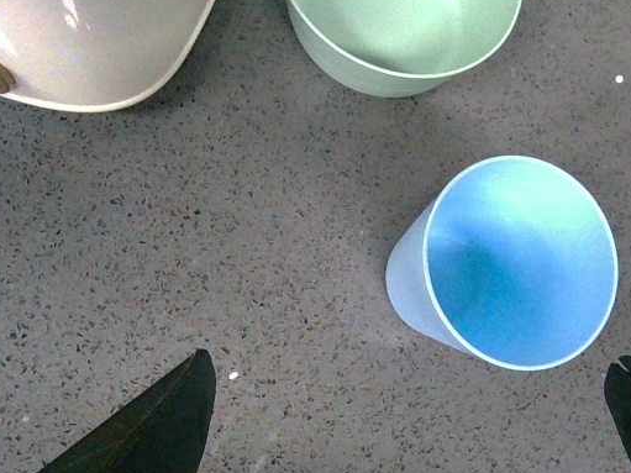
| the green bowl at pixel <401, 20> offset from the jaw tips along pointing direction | 222 mm |
